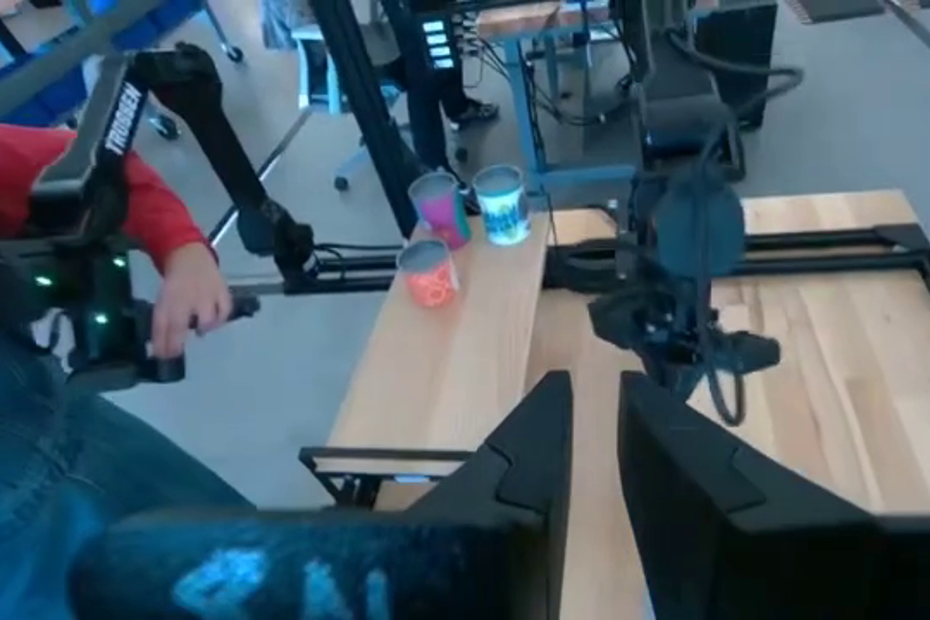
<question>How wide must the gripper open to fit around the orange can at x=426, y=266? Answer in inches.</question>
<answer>2.3</answer>
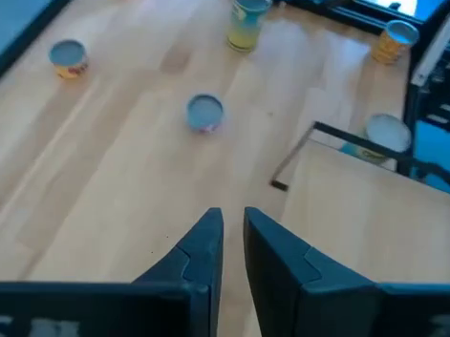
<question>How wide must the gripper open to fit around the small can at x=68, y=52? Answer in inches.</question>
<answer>2.3</answer>
